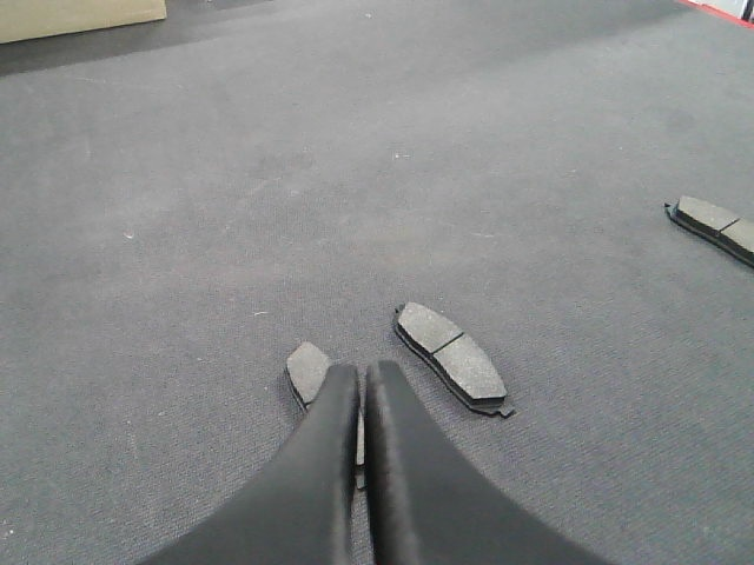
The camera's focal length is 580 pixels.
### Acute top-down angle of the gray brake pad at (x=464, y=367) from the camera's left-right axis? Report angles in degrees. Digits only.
54

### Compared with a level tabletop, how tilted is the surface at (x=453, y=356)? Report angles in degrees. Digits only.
1

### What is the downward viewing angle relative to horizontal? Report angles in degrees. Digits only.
45

